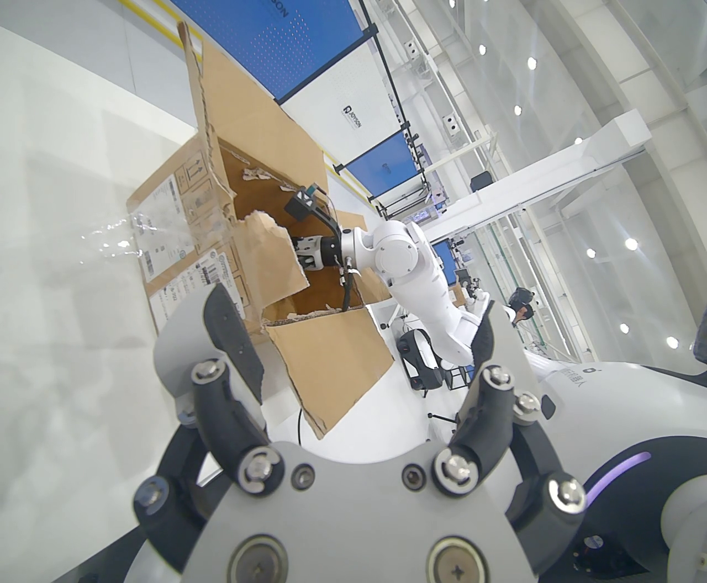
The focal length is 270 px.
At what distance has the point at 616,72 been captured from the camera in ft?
11.756

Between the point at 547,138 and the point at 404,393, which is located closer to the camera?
the point at 404,393

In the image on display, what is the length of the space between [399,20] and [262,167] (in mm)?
6864

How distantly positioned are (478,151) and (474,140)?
252 millimetres

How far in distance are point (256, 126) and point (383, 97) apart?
9.627ft

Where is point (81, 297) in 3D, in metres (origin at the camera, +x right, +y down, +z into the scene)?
(-0.297, 0.006, 0.263)

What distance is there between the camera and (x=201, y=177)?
28.3cm

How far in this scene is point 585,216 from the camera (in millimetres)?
5512

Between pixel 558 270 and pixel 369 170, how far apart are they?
4.961 m

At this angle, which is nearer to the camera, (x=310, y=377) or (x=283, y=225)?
(x=310, y=377)

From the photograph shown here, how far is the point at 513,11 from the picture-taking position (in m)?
4.422

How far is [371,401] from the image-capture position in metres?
2.112

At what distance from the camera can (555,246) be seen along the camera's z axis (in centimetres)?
591.1

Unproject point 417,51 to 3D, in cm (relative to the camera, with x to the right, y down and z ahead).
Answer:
(116.0, -494.8, 518.2)

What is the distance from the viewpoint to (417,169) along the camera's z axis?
4.092m

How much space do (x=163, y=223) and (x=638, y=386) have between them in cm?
61.1

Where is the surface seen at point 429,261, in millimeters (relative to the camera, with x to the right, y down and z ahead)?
(121, -53, 462)

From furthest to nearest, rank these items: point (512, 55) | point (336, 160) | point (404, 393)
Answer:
point (512, 55)
point (336, 160)
point (404, 393)

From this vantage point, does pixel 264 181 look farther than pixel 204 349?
Yes

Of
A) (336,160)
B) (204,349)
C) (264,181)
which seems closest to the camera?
(204,349)

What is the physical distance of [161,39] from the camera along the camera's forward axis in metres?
1.423

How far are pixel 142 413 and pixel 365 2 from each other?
9.294ft

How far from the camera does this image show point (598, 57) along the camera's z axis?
370.0 centimetres
